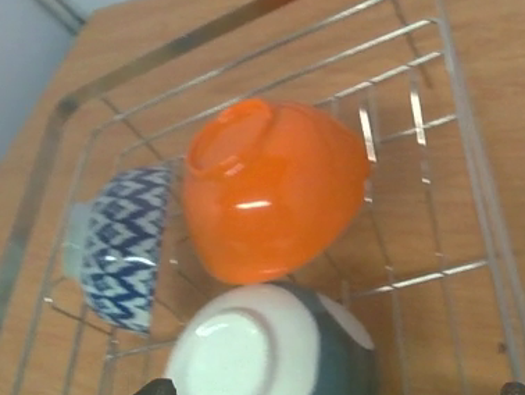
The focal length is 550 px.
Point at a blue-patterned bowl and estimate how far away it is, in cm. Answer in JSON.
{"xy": [114, 231], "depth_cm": 31.1}
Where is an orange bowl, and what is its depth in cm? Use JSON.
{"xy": [275, 171], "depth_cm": 26.9}
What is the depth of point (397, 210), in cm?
36.6
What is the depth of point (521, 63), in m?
0.38
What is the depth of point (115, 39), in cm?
70.5
